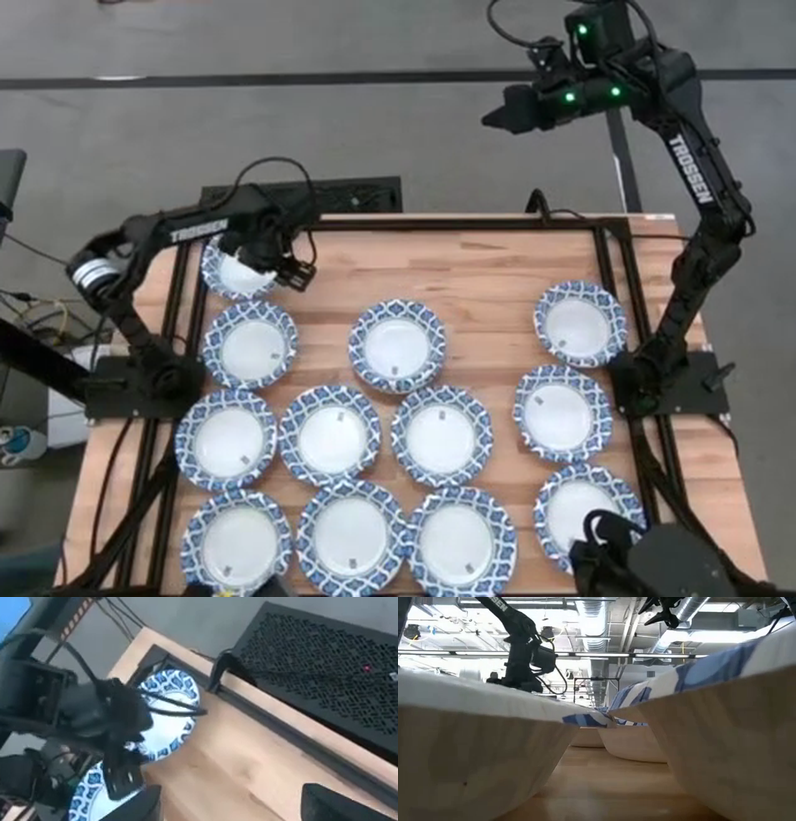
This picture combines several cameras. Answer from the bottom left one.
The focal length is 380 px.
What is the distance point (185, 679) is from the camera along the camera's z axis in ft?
2.31

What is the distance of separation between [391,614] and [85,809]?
54.00 inches

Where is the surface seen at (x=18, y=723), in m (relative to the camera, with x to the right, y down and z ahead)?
(-0.198, 0.016, 0.409)

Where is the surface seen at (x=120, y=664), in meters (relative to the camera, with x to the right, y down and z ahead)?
(-0.185, -0.103, 0.891)

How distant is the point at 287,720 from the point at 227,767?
0.400ft

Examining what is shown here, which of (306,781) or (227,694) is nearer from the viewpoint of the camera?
(306,781)

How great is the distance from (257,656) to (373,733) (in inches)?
15.07

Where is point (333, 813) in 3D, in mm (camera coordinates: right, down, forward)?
(32, 25, 87)

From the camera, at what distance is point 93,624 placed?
277.6 centimetres

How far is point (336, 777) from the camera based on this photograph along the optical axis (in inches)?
19.80

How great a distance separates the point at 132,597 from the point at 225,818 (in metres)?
2.33

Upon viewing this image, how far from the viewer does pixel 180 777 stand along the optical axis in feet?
2.13

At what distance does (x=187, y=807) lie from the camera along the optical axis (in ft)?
2.00

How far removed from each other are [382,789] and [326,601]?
141.8cm

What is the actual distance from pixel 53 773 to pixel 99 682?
44.7 centimetres

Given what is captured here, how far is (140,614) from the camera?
2496 mm

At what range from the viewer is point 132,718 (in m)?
0.46

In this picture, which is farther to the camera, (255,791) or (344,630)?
(344,630)

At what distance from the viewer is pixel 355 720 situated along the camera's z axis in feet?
2.62

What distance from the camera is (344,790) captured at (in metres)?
0.49

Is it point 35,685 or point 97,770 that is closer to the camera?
point 35,685

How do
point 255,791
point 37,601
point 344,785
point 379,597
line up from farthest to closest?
point 379,597, point 37,601, point 255,791, point 344,785

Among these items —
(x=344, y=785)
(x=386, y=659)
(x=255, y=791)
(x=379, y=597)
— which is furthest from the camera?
(x=379, y=597)
